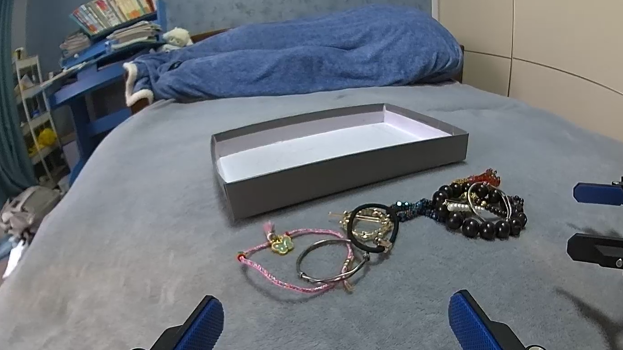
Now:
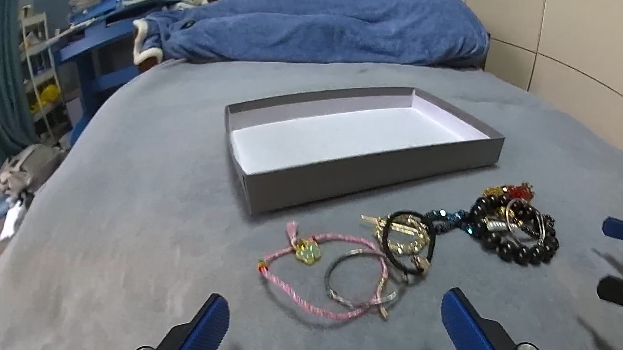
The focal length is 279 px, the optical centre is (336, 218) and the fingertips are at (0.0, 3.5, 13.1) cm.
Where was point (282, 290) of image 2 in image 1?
[259, 276]
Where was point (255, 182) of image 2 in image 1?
[235, 189]
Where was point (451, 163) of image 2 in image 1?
[417, 162]
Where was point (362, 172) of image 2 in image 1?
[332, 177]
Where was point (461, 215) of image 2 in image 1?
[423, 202]
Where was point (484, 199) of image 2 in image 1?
[446, 187]
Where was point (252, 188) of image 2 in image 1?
[233, 195]
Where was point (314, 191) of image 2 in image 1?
[290, 197]
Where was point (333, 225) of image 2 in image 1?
[305, 223]
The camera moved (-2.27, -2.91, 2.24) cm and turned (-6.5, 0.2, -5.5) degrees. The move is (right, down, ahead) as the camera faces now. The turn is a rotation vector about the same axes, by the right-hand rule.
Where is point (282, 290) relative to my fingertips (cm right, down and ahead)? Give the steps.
Match in image 1: (259, 276)
Lens distortion: small
Without the rotation = (259, 276) rotated by (6.5, -0.2, 5.5) degrees = (256, 236)
Disparity in y = 236 - 290 = -54 px
Pixels from centre = 236 - 218 = 18 px
Depth = (focal length * move down - pixels from centre * move ahead) / disparity = (279 * (-2.91) - 18 * 2.24) / (-54) = (-811.89 - 40.32) / (-54) = -852.21 / (-54) = 15.8 cm
Right of the camera ~ -3.2 cm
Down from the camera ~ 4.2 cm
From the fingertips = (right, down, depth) - fingertips = (-3.2, 4.2, 15.8) - (0.0, 3.5, 13.1) = (-3.2, 0.7, 2.7) cm
Would the fingertips close on that exact spot? no
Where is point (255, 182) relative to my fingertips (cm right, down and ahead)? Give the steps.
Match in image 1: (235, 189)
Lens distortion: small
Without the rotation = (235, 189) rotated by (6.5, -0.2, 5.5) degrees = (237, 147)
Disparity in y = 147 - 182 = -35 px
Pixels from centre = 147 - 218 = -71 px
Depth = (focal length * move down - pixels from centre * move ahead) / disparity = (279 * (-2.91) - (-71) * 2.24) / (-35) = (-811.89 - (-159.04)) / (-35) = -652.85 / (-35) = 18.7 cm
Right of the camera ~ -5.6 cm
Down from the camera ~ -2.5 cm
From the fingertips = (right, down, depth) - fingertips = (-5.6, -2.5, 18.7) - (0.0, 3.5, 13.1) = (-5.6, -6.0, 5.6) cm
Would the fingertips close on that exact spot? no
